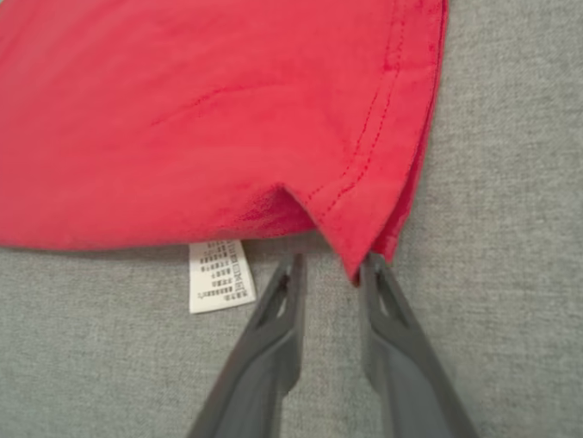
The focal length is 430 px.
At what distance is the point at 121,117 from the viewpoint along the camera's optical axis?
0.189 metres

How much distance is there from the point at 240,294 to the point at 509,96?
0.318 feet

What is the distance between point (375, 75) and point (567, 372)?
0.096m

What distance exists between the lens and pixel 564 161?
100 millimetres

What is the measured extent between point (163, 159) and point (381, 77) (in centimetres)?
8.5

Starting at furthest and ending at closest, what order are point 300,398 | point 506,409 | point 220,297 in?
1. point 220,297
2. point 300,398
3. point 506,409

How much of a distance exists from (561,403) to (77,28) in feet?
0.962

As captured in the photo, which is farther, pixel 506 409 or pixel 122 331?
pixel 122 331

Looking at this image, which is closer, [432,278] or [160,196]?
[432,278]

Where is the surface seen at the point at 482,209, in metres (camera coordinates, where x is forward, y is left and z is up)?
(0.106, -0.049, 0.002)

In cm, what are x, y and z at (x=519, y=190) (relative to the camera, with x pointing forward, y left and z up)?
(10.3, -5.7, 0.7)

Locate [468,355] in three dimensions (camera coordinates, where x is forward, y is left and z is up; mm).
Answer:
(97, -42, -32)

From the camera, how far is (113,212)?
0.159m

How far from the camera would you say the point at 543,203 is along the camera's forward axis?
0.099 metres

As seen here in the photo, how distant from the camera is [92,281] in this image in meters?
0.171

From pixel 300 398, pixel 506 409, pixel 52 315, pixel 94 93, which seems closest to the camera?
pixel 506 409

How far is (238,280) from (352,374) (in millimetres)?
47

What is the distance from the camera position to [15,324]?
7.51 inches

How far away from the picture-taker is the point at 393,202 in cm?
10.7

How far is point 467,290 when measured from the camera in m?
0.101

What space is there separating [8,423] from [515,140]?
0.219 metres

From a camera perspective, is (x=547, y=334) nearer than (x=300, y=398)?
Yes

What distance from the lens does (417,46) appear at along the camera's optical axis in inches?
5.13
